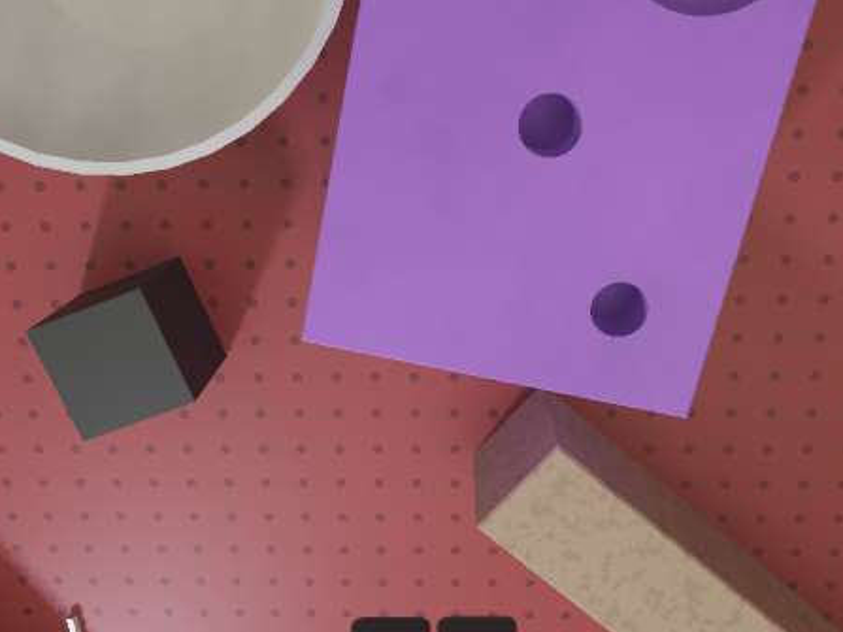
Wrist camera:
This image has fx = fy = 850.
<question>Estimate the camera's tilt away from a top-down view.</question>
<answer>18 degrees.</answer>
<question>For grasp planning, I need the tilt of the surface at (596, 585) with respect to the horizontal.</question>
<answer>0 degrees.</answer>
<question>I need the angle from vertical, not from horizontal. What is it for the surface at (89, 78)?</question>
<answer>44 degrees.</answer>
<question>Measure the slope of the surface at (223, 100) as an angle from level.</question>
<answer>60 degrees.</answer>
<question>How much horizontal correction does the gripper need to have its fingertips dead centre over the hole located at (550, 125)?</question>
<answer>2 inches.</answer>
